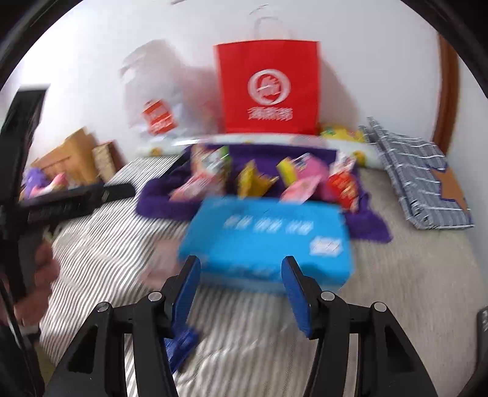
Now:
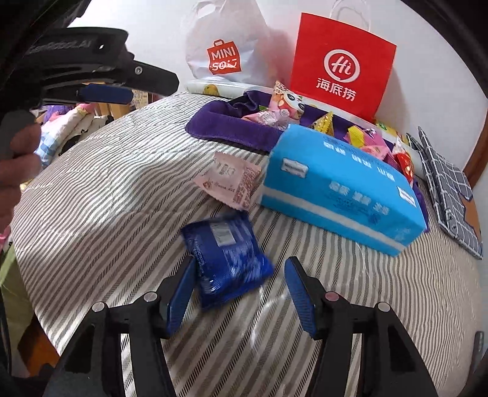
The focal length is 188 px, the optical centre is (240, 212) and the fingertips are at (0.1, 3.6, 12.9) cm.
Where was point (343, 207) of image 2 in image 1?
[253, 278]
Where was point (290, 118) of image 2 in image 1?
[211, 185]
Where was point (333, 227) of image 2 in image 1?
[258, 288]
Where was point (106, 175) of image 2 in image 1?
[85, 272]
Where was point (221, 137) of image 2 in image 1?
[162, 216]
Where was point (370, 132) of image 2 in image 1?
[302, 160]
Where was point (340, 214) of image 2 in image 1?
[257, 281]
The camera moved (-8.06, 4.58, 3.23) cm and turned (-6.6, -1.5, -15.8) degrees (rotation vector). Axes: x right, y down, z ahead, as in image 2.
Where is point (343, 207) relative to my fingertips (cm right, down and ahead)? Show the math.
In image 1: (253, 278)
Lens distortion: too large to triangulate
Depth by eye ≈ 13.4 cm
Right of the camera ≈ 8.2 cm
Down from the camera ≈ -0.4 cm
Offset = (right, down, depth) - fingertips = (8.2, -0.4, 13.4) - (0.1, 3.6, 12.9) = (8.1, -4.0, 0.5) cm
Between the fingers? no
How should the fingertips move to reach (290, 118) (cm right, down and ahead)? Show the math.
In image 1: (211, 185)
Lens distortion: too large to triangulate
Depth by eye ≈ 20.7 cm
Right of the camera ≈ 6.2 cm
Down from the camera ≈ -11.6 cm
Offset = (right, down, depth) - fingertips = (6.2, -11.6, 20.7) - (0.1, 3.6, 12.9) = (6.1, -15.2, 7.8) cm
Between the fingers? no
